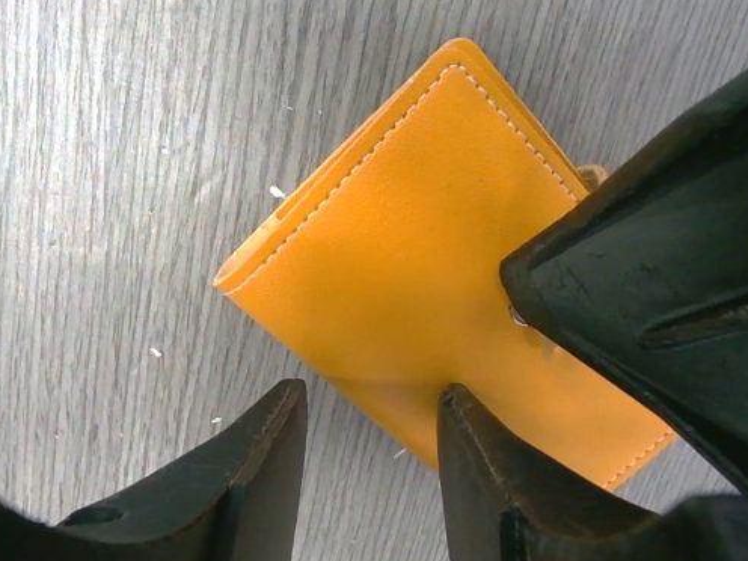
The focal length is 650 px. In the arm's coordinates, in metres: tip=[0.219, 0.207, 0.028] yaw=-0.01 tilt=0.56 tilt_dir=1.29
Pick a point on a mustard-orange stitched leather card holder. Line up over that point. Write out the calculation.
Mustard-orange stitched leather card holder: at (364, 272)
Where the gripper would land: (368, 396)
Gap right in the picture ≈ -0.002 m
Gap up in the picture ≈ 0.031 m
Picture right, in the arm's axes = (cos(yaw), sin(yaw)) = (cos(-0.01), sin(-0.01)) = (1.000, -0.010)
Picture up, in the arm's axes = (-sin(yaw), cos(yaw)) = (0.010, 1.000)
Move = gap right × picture right + gap up × picture up = -0.002 × (1.000, -0.010) + 0.031 × (0.010, 1.000) = (-0.002, 0.031) m
New position = tip + move = (0.219, 0.207) + (-0.002, 0.031) = (0.217, 0.238) m
Distance to move = √((-0.002)² + 0.031²) = 0.031 m
Already lined up (within 0.02 m)? 0.031 ≥ 0.02, so no
